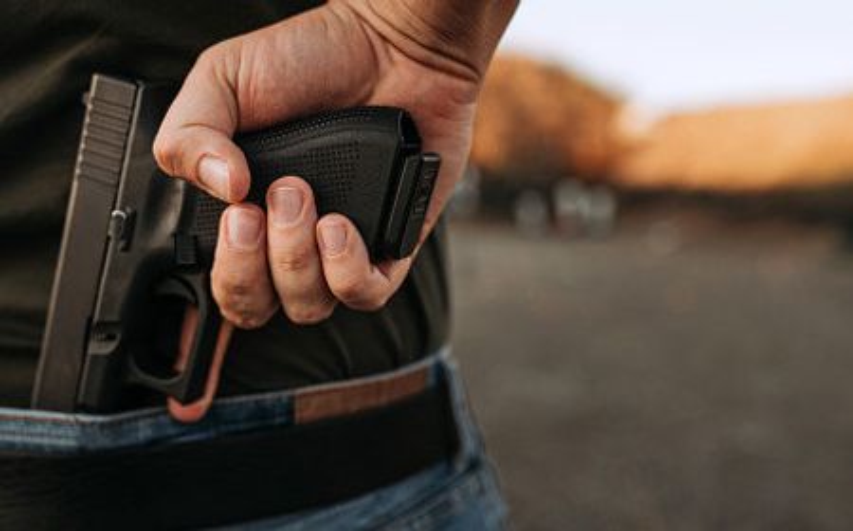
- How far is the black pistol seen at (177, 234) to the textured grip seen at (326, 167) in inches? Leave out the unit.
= 2.4
